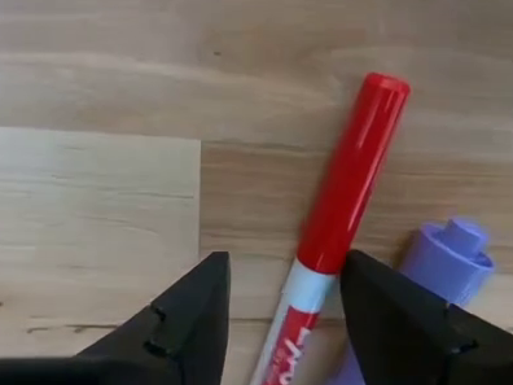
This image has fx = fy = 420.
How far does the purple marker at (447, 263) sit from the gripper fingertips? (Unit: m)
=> About 0.037 m
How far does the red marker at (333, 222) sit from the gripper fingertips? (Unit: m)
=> About 0.017 m
